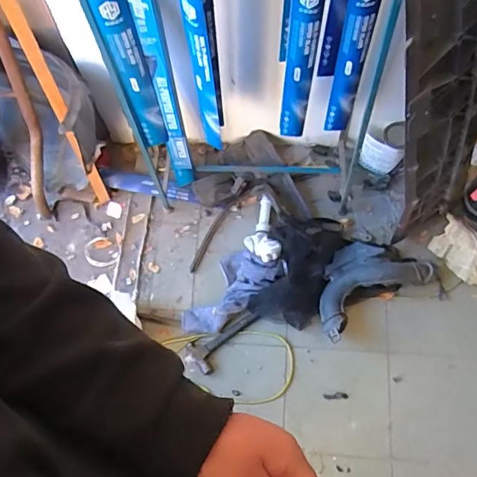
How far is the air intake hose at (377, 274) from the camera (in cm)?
143.1
